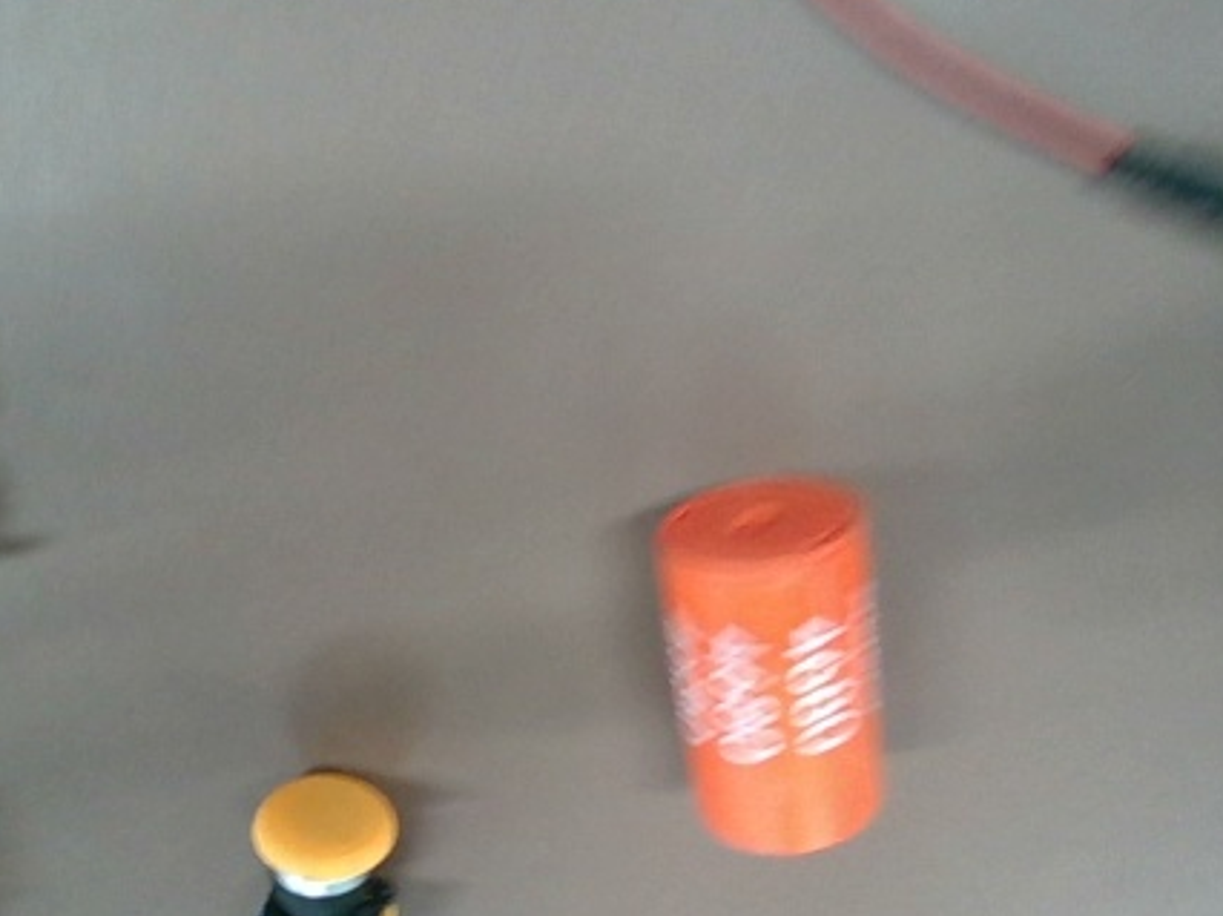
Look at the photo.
If you rotated the image a half turn, which side of the orange cylinder at (762, 558) would the yellow-capped button at (325, 828) be on, left or right?
Answer: Right.
Does a tool sliding straight from the orange cylinder at (762, 558) to the yellow-capped button at (325, 828) move toward the image's left edge?
Answer: Yes.
